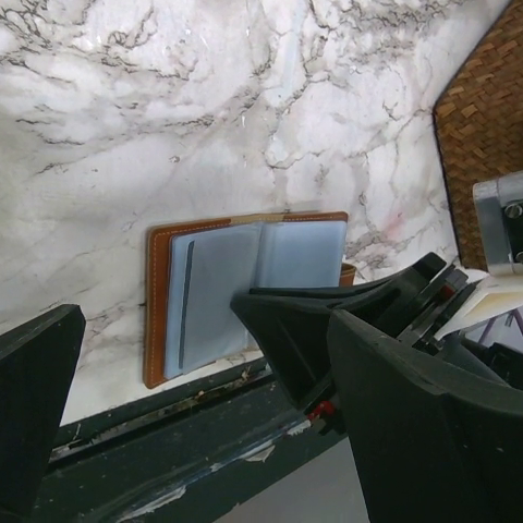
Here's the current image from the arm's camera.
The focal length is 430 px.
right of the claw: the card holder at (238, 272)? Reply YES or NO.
YES

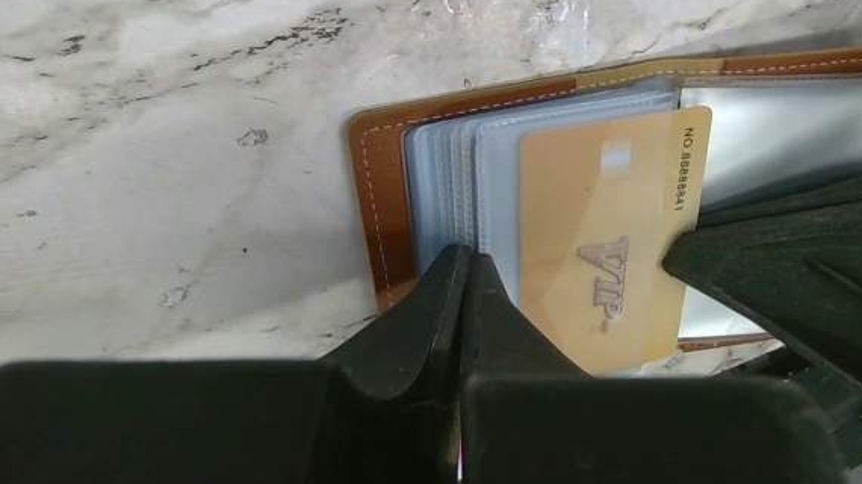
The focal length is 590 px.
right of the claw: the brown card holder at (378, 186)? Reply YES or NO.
NO

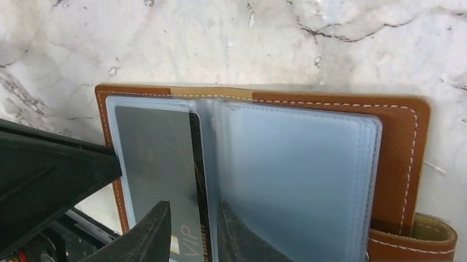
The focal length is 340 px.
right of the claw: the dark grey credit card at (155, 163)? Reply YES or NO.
NO

